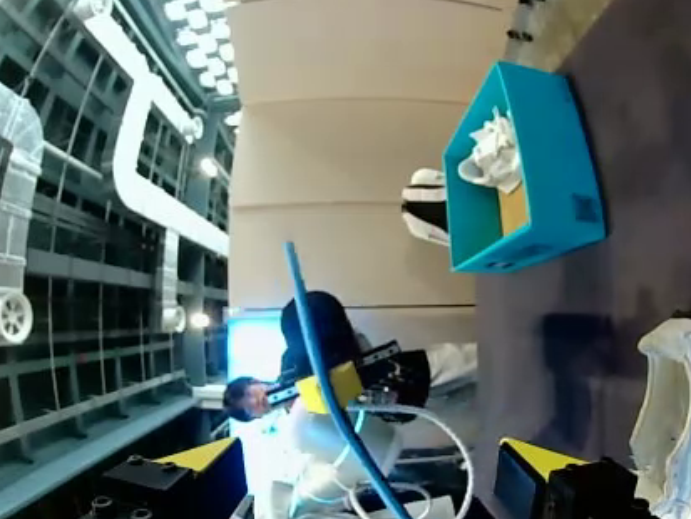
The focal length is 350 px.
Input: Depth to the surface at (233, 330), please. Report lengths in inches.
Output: roughly 74.4 in
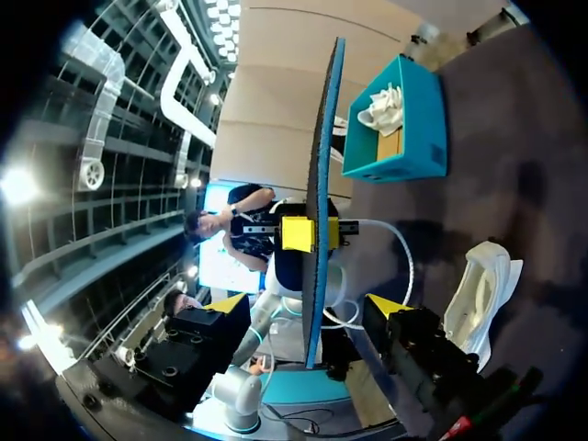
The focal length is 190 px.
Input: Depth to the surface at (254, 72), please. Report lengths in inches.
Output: roughly 64.3 in
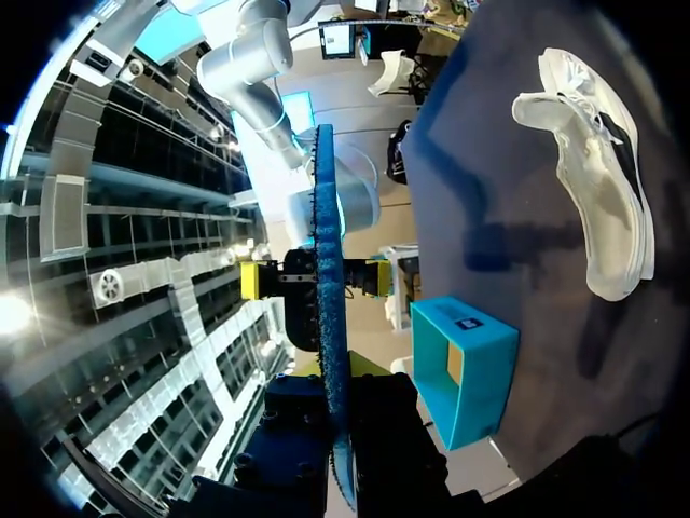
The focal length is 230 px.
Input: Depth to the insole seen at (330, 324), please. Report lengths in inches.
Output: roughly 2.9 in
